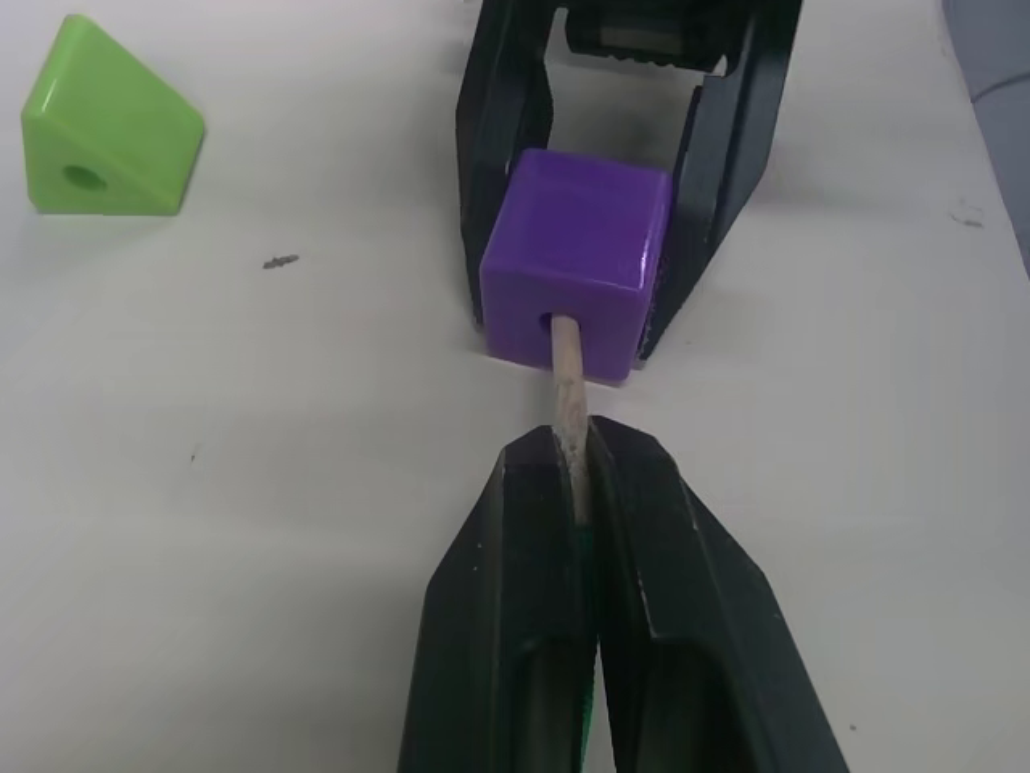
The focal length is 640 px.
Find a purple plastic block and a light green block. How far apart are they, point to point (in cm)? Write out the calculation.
Purple plastic block: pixel (573, 248), depth ≈ 10.2 cm
Light green block: pixel (113, 137), depth ≈ 12.4 cm
Gap in the image plane ≈ 9.3 cm
Depth gap = 12.4 - 10.2 = 2.2 cm
Distance = √(gap in the image plane² + depth gap²) = √(9.3² + 2.2²) = 9.6 cm
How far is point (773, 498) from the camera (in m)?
0.106
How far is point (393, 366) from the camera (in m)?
0.118
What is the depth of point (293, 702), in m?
0.092
